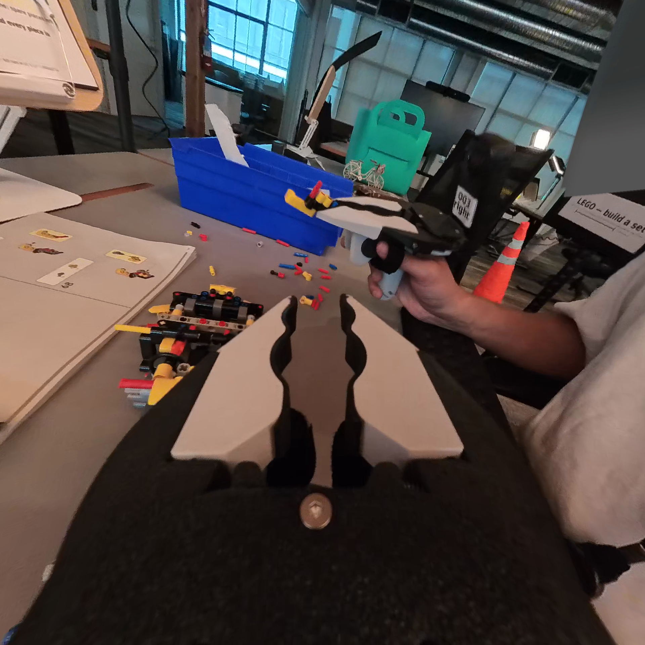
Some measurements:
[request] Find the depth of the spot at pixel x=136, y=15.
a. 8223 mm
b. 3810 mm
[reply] b
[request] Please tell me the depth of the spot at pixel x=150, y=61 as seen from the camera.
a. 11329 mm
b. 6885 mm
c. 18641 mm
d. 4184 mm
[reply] d
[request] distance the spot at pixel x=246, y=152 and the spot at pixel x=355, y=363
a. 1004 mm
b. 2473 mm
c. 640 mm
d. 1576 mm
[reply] c
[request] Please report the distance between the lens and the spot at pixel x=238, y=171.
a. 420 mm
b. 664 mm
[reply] a
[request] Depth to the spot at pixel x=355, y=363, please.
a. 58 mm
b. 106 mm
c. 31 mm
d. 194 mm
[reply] b
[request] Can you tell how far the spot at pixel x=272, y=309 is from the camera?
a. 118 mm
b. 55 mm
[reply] a
